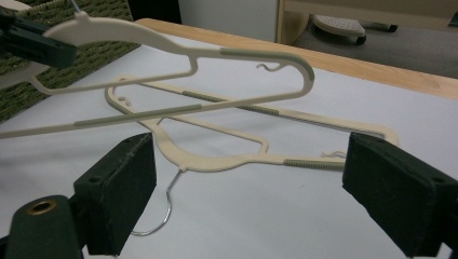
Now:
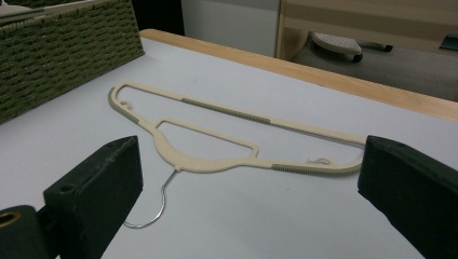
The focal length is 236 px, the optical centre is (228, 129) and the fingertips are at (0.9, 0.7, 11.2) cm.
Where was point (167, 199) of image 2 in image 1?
[173, 202]
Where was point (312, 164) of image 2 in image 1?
[327, 158]
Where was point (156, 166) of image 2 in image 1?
[159, 166]
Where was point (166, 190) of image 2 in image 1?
[172, 192]
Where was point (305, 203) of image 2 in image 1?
[322, 201]
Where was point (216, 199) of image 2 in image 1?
[226, 200]
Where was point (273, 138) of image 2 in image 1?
[283, 131]
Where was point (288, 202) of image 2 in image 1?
[304, 200]
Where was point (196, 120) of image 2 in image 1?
[199, 114]
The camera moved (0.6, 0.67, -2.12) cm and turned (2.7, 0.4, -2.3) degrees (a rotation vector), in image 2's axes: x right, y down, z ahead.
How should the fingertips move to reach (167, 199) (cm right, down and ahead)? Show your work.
Match in image 1: (173, 202)
Lens distortion: small
Without the rotation = (173, 202) rotated by (-2.7, -0.4, 2.3) degrees = (167, 212)
Disparity in y = 212 − 199 = 13 px
Pixels from centre = 212 − 129 = 83 px
Depth = (focal length × move down − pixels from centre × move ahead) ÷ disparity = (236 × 0.67 − 83 × (-2.12)) ÷ 13 = (158.12 − (-175.96)) ÷ 13 = 334.08 ÷ 13 = 25.7 cm
Right of the camera = (x − centre x) × depth ÷ focal length = (167 − 228) × 25.7 ÷ 236 = -6.6 cm
Down from the camera = (y − centre y) × depth ÷ focal length = (199 − 129) × 25.7 ÷ 236 = 7.6 cm
From the fingertips = (right, down, depth) − fingertips = (-6.6, 7.6, 25.7) − (0.9, 0.7, 11.2) = (-7.5, 6.9, 14.5) cm
Would closing now pinch that exact spot? no
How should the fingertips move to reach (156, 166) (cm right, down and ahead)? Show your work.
Match in image 1: (159, 166)
Lens distortion: small
Without the rotation = (159, 166) rotated by (-2.7, -0.4, 2.3) degrees = (155, 175)
Disparity in y = 175 − 166 = 9 px, too small to triangulate
Depth by eye ≈ 28.4 cm
Right of the camera = (x − centre x) × depth ÷ focal length = (156 − 228) × 28.4 ÷ 236 = -8.7 cm
Down from the camera = (y − centre y) × depth ÷ focal length = (166 − 129) × 28.4 ÷ 236 = 4.5 cm
From the fingertips = (right, down, depth) − fingertips = (-8.7, 4.5, 28.4) − (0.9, 0.7, 11.2) = (-9.6, 3.8, 17.2) cm
Would closing now pinch that exact spot? no
